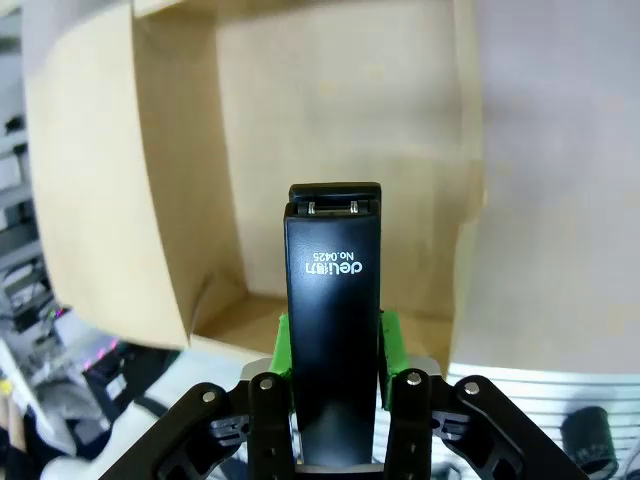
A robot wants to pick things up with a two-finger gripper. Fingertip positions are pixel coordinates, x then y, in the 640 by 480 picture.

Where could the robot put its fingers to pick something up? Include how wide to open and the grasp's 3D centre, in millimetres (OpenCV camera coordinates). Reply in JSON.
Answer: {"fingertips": [[442, 261], [478, 260]], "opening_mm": 25, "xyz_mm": [94, 8, 233]}

